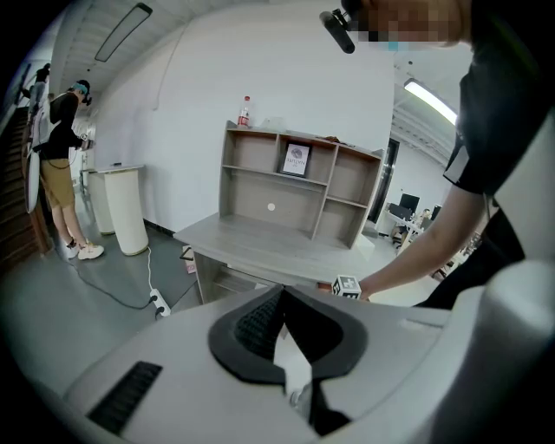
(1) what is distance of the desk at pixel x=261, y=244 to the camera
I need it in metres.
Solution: 0.645 m
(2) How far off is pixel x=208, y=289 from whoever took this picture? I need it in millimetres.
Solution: 809 mm
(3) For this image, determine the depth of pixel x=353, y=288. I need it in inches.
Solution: 12.8 in
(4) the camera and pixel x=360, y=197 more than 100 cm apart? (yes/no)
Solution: No
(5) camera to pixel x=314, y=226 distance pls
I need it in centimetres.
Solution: 78.0 cm
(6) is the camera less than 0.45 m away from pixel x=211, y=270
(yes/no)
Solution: No
